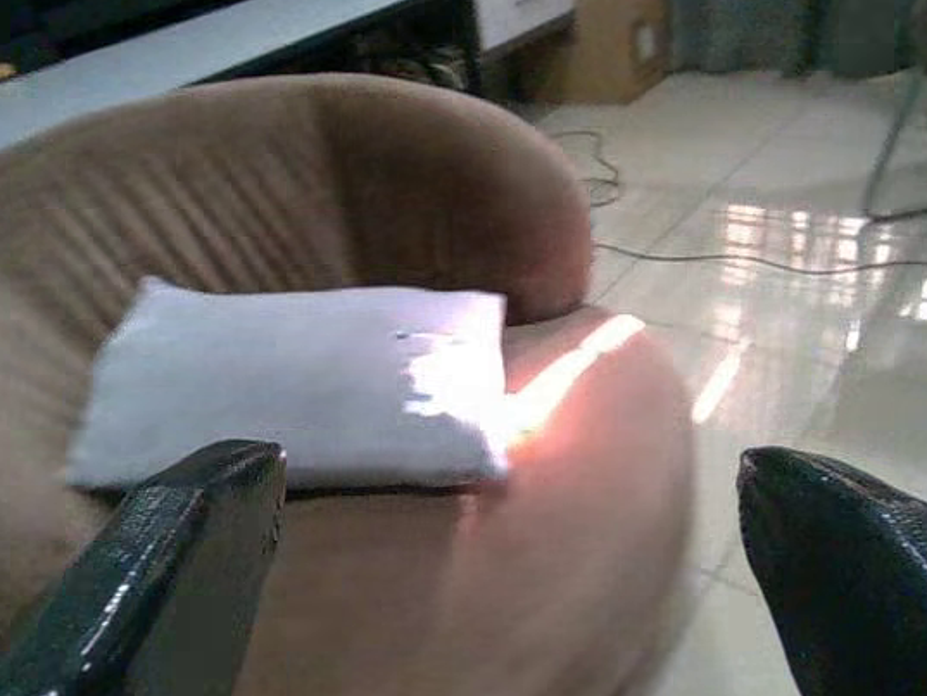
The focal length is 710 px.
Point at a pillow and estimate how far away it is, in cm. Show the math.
Location: (377, 384)
Edge pixels: (94, 383), (503, 383)
Span in pixels = 503 - 94 = 409 px
Actual span ≈ 38.5 cm
Depth = focal length * actual span / span in pixels = 710 * 38.5 / 409 = 66.8 cm
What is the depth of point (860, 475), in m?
0.085
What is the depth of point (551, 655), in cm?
55.9
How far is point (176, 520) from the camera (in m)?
0.071
